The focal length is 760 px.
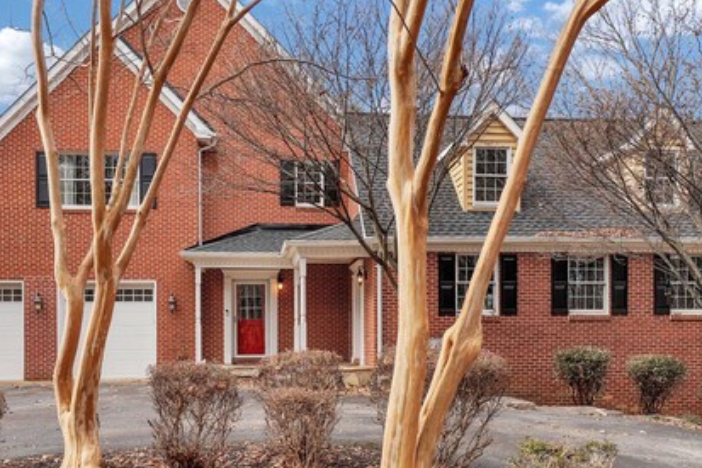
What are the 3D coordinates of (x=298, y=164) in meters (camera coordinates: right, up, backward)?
(-0.98, 1.28, -13.93)

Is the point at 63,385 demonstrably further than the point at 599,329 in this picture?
No

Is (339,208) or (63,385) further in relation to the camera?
(339,208)

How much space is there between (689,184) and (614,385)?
17.5 ft

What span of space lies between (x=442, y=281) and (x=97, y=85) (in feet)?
34.2

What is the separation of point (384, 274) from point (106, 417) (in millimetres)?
6315

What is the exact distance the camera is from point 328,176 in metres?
13.8

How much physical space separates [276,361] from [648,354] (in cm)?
919

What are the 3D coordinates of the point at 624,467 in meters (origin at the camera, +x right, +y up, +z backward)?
(2.93, -2.50, -8.24)

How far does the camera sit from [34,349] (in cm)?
1655

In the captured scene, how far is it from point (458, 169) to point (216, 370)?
11243 millimetres

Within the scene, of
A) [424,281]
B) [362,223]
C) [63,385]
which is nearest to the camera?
[424,281]

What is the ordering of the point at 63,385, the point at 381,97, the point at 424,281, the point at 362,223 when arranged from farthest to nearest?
1. the point at 362,223
2. the point at 381,97
3. the point at 63,385
4. the point at 424,281

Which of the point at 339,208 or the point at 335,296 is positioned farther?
the point at 335,296

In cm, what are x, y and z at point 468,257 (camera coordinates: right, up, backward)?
(243, -50, -1587)

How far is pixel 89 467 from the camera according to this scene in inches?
244

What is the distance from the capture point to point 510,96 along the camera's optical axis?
44.6 ft

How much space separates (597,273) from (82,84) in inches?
470

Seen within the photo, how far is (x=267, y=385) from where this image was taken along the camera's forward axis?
8.71 meters

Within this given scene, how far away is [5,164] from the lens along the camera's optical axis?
16.6m

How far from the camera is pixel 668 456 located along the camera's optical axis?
29.4 ft

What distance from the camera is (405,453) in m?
4.19

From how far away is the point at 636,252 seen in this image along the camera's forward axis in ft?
51.7
